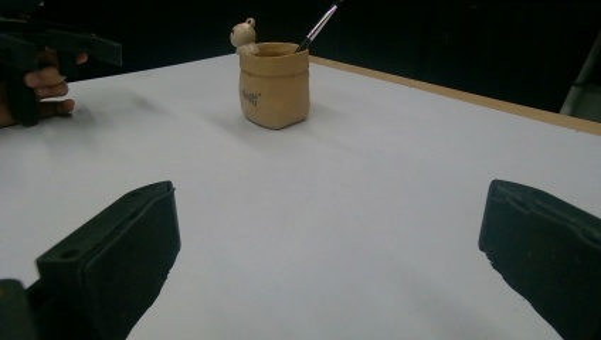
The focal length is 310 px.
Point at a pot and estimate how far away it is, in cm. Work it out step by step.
Position in the image: (274, 85)
Opposite edges: (240, 77), (307, 67)
Size in the image = sqrt((307 - 240)**2 + (77 - 67)**2) = 68 px
Physical size ~ 7.3 cm
Distance = focal length * physical size / size in the image = 310 * 7.3 / 68 = 33.3 cm
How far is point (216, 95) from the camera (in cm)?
43.7
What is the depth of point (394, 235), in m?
0.200
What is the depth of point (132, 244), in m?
0.067
